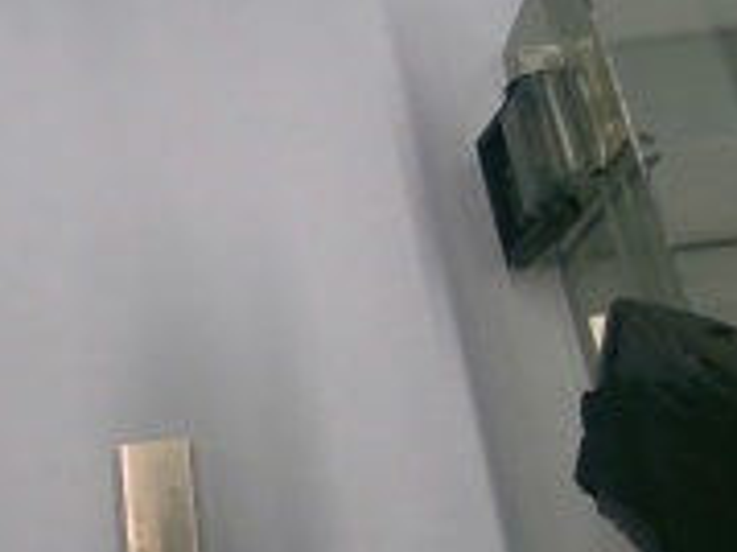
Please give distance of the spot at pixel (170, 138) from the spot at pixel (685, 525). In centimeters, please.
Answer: Approximately 12.7 centimeters.
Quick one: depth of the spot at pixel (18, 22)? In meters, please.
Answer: The spot at pixel (18, 22) sits about 0.189 meters away.
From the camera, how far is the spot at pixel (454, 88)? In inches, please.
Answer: The spot at pixel (454, 88) sits about 7.6 inches away.
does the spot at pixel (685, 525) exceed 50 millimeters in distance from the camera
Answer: yep
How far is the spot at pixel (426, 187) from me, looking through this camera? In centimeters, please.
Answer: Its depth is about 18.4 centimeters.
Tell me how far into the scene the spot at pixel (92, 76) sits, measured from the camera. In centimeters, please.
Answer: 18.6 centimeters from the camera.
